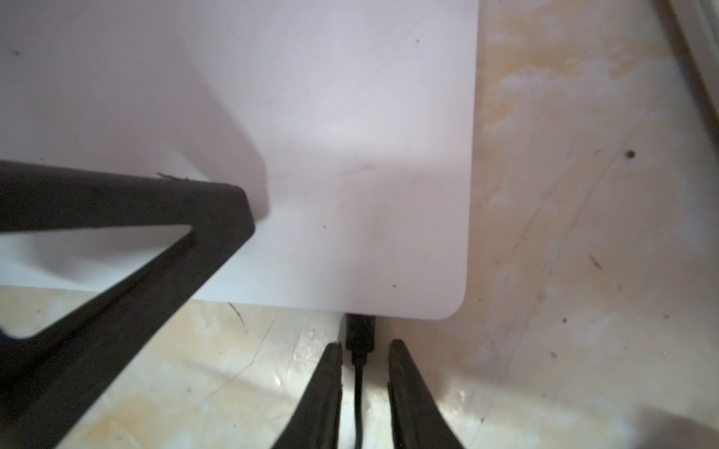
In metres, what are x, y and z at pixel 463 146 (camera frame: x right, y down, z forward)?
(0.031, -0.021, 0.077)

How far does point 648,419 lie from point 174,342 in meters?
0.188

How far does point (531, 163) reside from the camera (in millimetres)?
87

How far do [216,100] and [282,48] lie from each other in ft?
0.091

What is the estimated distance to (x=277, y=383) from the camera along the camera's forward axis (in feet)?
0.356

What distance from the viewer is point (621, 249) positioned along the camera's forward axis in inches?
3.34

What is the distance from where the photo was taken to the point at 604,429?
0.091 meters

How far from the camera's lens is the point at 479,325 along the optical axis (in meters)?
0.094

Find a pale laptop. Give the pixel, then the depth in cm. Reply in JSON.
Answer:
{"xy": [349, 156], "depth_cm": 8.1}

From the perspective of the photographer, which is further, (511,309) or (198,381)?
(198,381)

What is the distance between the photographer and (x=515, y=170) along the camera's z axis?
0.088 m

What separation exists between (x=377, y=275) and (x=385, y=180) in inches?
1.16

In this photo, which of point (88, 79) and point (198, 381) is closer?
point (88, 79)

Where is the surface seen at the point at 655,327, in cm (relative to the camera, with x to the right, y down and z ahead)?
(10.0, 3.4, 8.6)

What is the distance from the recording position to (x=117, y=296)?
0.197 feet

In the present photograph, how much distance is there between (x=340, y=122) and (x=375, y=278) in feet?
0.161

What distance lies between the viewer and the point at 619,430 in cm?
9.0
